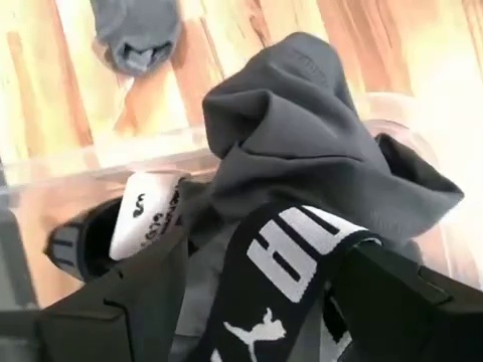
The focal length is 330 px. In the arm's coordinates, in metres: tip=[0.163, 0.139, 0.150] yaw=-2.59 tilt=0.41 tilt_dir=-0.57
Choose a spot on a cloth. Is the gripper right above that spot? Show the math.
Cloth: at (138, 25)
Spot straight below the gripper: (262, 237)
Error right in the picture ≈ -0.116 m
Error up in the picture ≈ 0.150 m
Picture right, in the arm's axes = (cos(yaw), sin(yaw)) = (cos(-2.59), sin(-2.59)) = (-0.852, -0.524)
Picture up, in the arm's axes = (-sin(yaw), cos(yaw)) = (0.524, -0.852)
Move = error right · picture right + error up · picture up = -0.116 · (-0.852, -0.524) + 0.150 · (0.524, -0.852) = (0.177, -0.067) m
Goal = tip + move = (0.163, 0.139) + (0.177, -0.067) = (0.340, 0.072) m
Distance to move = √(0.177² + (-0.067)²) = 0.189 m
Lined up (within 0.02 m)? 0.189 ≥ 0.02, so no
